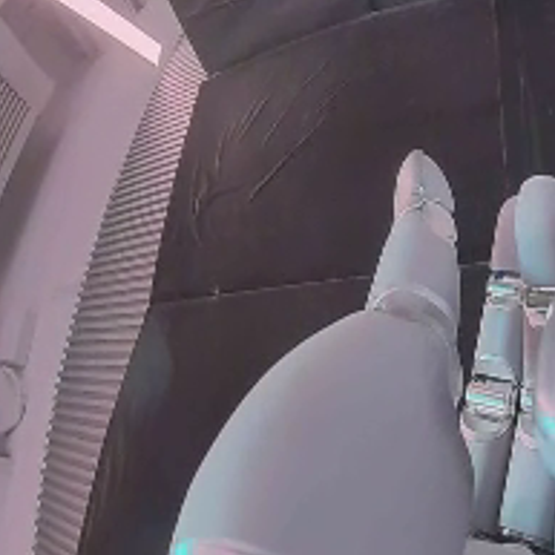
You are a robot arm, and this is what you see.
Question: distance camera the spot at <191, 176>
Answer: Roughly 141 cm.

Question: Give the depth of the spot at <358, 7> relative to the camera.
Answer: Roughly 119 cm.

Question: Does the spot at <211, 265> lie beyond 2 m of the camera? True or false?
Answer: False.

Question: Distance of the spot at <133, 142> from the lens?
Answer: Roughly 188 cm.

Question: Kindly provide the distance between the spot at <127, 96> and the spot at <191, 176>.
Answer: Roughly 105 cm.

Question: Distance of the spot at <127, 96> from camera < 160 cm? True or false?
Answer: False.

